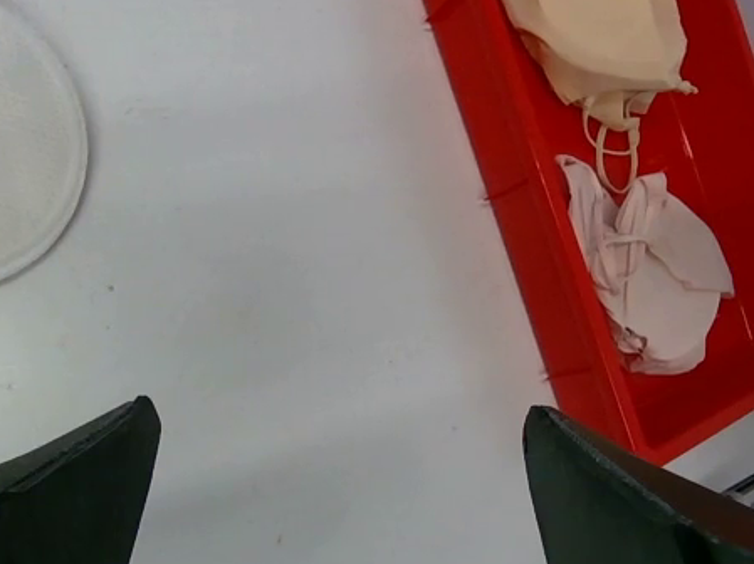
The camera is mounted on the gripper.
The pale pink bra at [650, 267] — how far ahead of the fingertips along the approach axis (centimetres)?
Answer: 28.5 centimetres
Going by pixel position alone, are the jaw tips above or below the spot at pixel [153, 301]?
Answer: below
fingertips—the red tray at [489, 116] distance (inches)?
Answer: 15.2 inches
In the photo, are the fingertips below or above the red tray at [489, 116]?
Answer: below
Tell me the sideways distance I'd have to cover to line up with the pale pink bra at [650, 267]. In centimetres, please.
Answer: right 22.2 centimetres
